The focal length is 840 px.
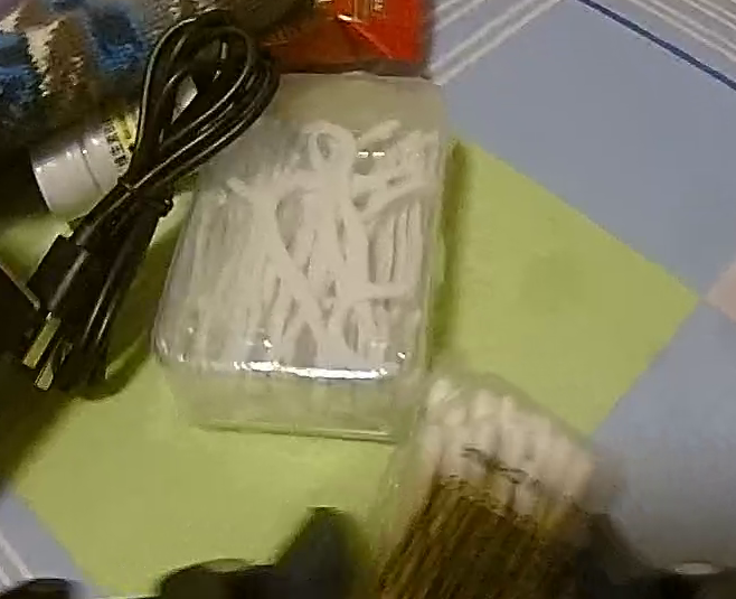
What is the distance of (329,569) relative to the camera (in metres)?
0.123

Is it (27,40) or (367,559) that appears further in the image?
(27,40)

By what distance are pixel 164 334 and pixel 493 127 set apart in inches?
4.35

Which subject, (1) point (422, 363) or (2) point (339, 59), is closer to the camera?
(1) point (422, 363)

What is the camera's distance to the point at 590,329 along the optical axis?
0.630 feet

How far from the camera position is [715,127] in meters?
0.225

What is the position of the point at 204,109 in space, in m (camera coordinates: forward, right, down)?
(0.186, -0.038, -0.044)

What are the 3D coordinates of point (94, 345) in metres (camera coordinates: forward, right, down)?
(0.179, -0.061, 0.010)

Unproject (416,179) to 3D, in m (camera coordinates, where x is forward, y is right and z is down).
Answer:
(0.193, 0.011, -0.028)

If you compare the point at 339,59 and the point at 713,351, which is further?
the point at 339,59

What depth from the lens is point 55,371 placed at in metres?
0.179

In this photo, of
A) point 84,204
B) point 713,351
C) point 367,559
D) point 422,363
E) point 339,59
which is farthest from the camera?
point 339,59

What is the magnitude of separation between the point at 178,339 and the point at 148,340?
3.1 centimetres

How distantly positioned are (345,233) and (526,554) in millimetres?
79

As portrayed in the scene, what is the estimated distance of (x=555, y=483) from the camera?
0.475 feet

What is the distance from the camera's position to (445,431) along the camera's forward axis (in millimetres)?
152

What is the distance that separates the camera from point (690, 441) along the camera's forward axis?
0.573 feet

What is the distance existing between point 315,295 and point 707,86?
14.4 cm

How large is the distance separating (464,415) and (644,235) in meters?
0.083

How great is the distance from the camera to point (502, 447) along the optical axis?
0.490ft

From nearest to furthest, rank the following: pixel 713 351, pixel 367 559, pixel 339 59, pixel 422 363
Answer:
1. pixel 367 559
2. pixel 422 363
3. pixel 713 351
4. pixel 339 59

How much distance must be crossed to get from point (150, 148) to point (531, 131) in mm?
105

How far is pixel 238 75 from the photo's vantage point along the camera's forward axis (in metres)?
0.187
